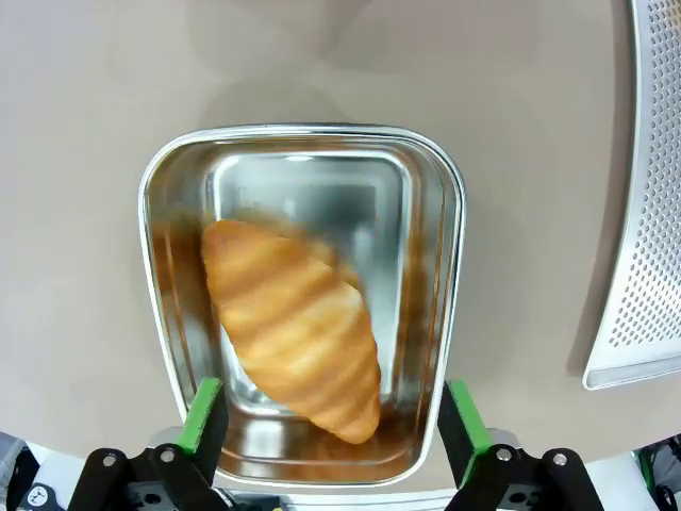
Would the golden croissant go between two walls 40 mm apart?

nope

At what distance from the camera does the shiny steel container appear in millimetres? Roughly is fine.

It's about 156 mm away.

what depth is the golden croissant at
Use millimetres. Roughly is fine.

176 mm.

